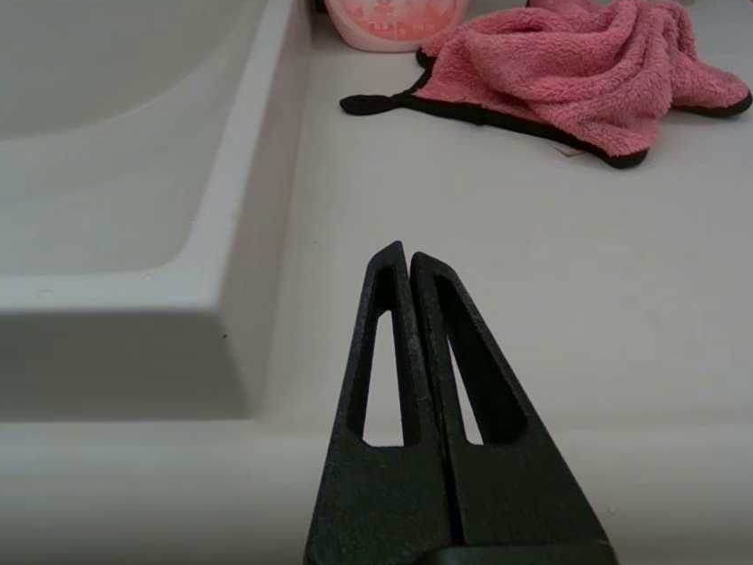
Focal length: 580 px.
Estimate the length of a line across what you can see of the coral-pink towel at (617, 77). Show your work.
True size: about 19.7 cm
Edge pixels: (429, 40), (750, 104)
Size in pixels = sqrt((750 - 429)^2 + (104 - 40)^2) = 327 px
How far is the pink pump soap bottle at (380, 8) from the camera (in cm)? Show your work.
True size: about 9.3 cm
Edge pixels: (329, 8), (465, 8)
Size in pixels = 465 - 329 = 136 px
Distance = focal length * true size / size in pixels = 580 * 9.3 / 136 = 39.7 cm
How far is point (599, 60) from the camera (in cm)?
29.7
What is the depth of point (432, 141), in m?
0.32
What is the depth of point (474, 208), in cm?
28.0
